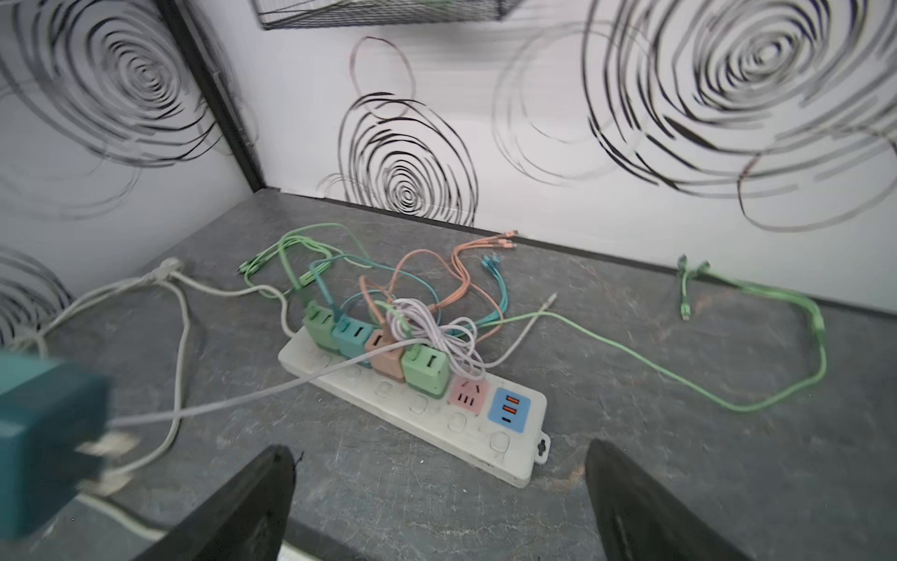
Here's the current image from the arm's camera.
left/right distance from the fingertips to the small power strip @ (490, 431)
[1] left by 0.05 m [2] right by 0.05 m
2
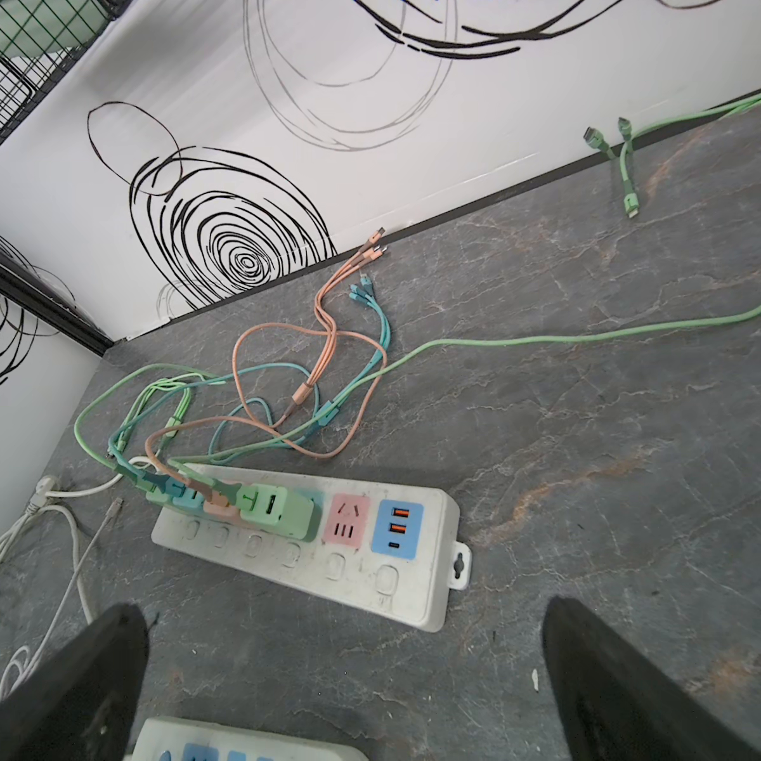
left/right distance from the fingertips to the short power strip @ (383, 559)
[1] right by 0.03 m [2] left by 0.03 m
1
